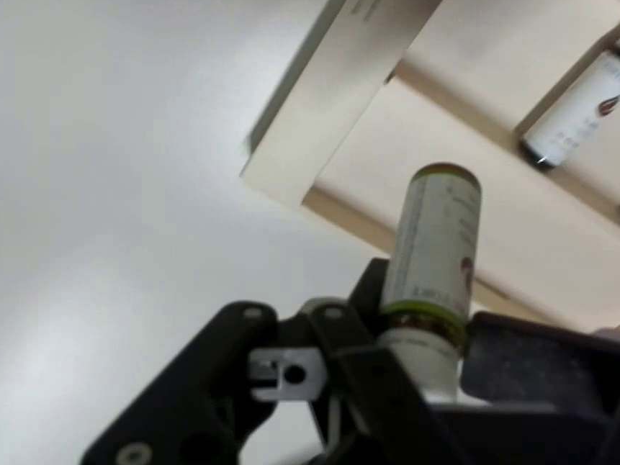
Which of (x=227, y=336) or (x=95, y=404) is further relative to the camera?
(x=95, y=404)

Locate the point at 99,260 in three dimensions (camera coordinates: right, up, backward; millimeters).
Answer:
(-145, -20, -367)

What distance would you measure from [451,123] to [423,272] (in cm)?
16.2

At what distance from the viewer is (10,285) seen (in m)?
0.39

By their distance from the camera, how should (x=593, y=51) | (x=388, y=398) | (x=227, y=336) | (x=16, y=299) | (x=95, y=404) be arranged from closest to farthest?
(x=388, y=398) → (x=227, y=336) → (x=593, y=51) → (x=16, y=299) → (x=95, y=404)

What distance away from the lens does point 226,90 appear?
11.45 inches

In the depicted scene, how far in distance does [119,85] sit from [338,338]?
23.7 cm

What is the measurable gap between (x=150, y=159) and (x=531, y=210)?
0.754 feet

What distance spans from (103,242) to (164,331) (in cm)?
8.8

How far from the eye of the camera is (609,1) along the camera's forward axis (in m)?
0.25

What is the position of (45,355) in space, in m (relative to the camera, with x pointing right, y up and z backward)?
(-0.213, -0.099, -0.428)

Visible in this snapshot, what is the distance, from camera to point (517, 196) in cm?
30.9

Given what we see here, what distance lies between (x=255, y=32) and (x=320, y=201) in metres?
0.10

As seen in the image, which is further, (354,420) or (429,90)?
(429,90)

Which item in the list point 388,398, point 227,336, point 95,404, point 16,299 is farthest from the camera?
point 95,404

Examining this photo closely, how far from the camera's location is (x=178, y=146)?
0.31m

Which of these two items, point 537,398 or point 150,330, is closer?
point 537,398

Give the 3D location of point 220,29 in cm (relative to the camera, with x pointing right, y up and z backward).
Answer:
(-4.6, 10.5, -27.2)

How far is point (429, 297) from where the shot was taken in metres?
0.13

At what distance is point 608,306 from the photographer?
35.3 cm

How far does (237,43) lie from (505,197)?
17.5 cm

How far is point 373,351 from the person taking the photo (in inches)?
3.88

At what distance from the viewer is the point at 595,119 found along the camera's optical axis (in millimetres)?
258
